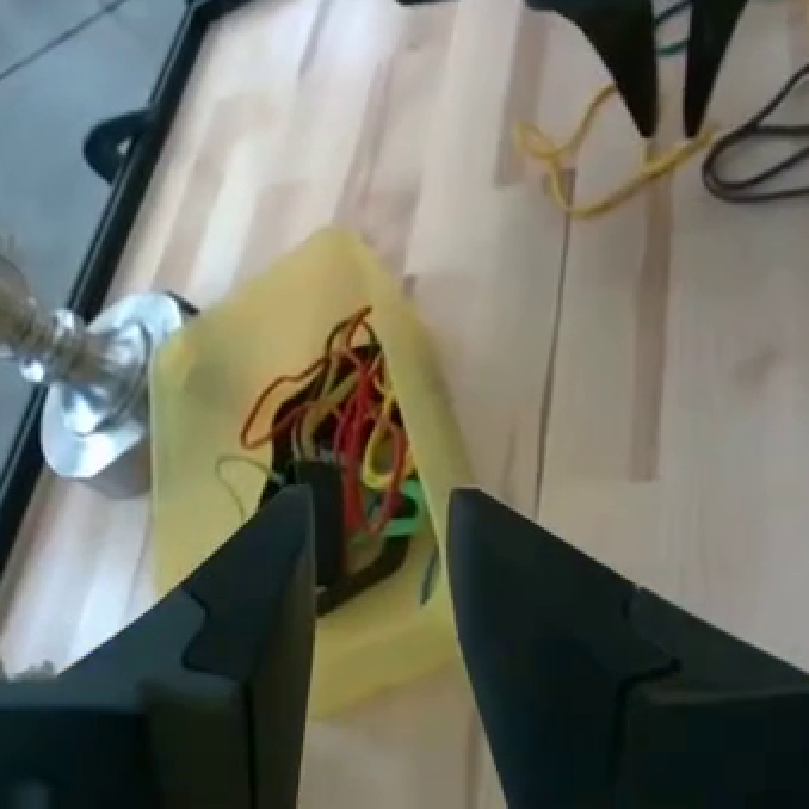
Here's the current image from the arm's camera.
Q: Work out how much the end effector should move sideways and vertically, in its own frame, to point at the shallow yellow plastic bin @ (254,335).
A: 41mm left, 53mm down
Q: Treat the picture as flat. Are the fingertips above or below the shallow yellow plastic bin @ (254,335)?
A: below
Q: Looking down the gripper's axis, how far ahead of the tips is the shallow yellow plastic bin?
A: 278mm
